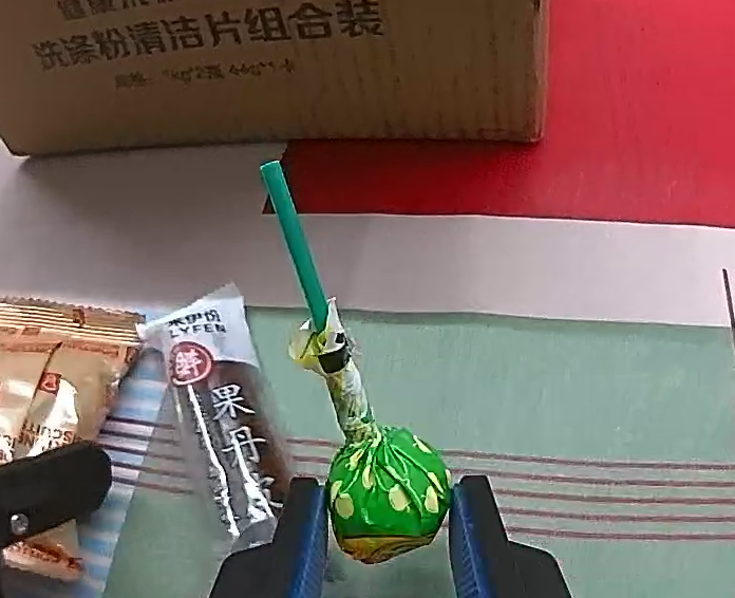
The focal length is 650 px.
camera to the green lollipop at pixel x=387, y=493 longer than camera to the surface at x=114, y=222? (yes/no)
no
How far is the worktop at pixel x=643, y=398 from where the picture was taken? Tell me briefly.
Its depth is about 15.5 cm.
Let me know the depth of the surface at x=551, y=443. Tell me briefly.
It's about 15.3 cm away.
What is the depth value of the surface at x=656, y=33? Tell me briefly.
It's about 24.5 cm away.
Estimate depth: the surface at x=205, y=200. Tell me briefly.
Maybe 22.7 cm.
Report the depth value at the surface at x=258, y=226. Tell me briefly.
Approximately 21.4 cm.
am i right that the surface at x=174, y=56 is further from camera than the surface at x=456, y=410
(yes/no)
yes
Could you tell me how far apart the worktop at pixel x=643, y=398 and the green lollipop at pixel x=387, y=493 really are? Tell me briefly.
roughly 8.4 cm
